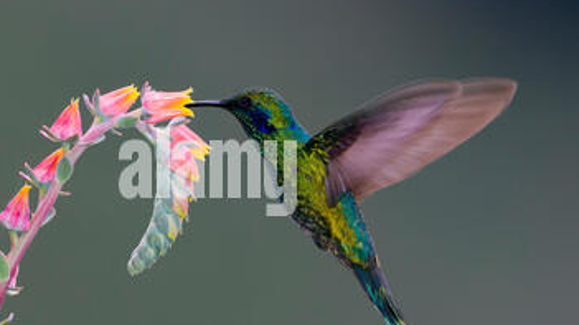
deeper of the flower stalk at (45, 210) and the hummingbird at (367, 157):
the hummingbird
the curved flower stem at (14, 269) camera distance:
0.290 metres
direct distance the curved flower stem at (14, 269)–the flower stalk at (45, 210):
0.017 metres
